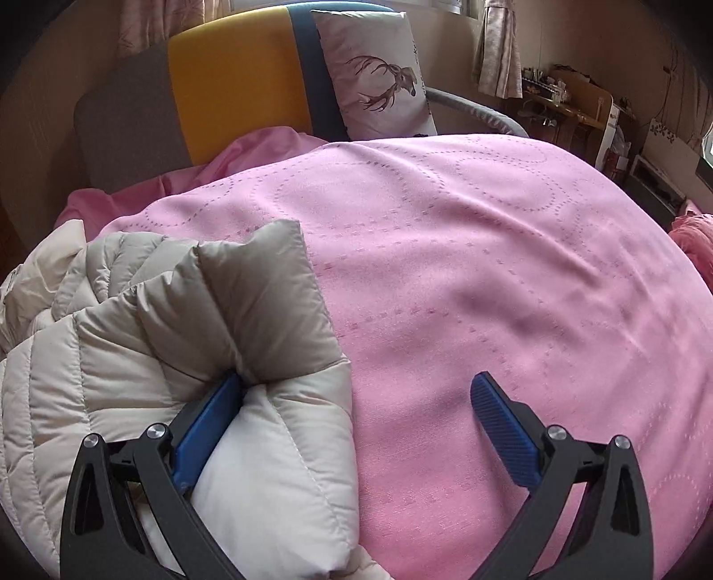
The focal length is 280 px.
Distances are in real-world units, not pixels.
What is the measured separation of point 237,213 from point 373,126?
0.652 m

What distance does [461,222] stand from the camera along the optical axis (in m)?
0.178

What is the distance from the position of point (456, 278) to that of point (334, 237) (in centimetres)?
8.0

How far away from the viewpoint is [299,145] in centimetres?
61.4

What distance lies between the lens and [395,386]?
116mm

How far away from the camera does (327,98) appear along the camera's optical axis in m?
0.664

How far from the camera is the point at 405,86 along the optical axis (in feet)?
2.050

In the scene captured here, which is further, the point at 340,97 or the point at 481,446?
the point at 340,97

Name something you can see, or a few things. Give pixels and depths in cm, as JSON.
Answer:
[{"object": "headboard", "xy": [232, 76], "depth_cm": 53.7}, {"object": "pink bedspread", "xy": [468, 268], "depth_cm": 15.4}]

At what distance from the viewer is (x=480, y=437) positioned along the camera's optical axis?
0.320 ft

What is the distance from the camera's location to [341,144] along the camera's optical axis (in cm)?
26.5

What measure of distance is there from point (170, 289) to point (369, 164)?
201mm

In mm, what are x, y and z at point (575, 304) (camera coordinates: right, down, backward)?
(141, 4, -136)

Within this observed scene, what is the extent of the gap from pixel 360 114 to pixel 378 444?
0.798m

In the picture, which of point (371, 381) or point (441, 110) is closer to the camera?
point (371, 381)

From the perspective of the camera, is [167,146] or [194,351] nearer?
[194,351]

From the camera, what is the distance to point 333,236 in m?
0.175

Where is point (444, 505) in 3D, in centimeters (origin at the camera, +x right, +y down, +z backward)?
(3.4, 8.1, -8.1)
